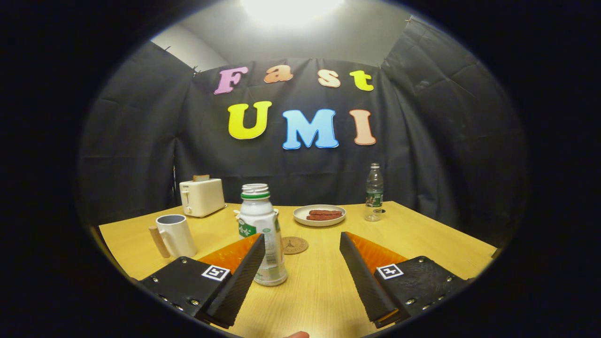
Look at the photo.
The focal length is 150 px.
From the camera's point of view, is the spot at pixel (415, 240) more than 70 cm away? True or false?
false

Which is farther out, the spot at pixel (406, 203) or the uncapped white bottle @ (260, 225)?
spot at pixel (406, 203)

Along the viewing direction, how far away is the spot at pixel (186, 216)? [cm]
51.2

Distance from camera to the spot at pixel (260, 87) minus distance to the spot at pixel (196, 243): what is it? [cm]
60.5

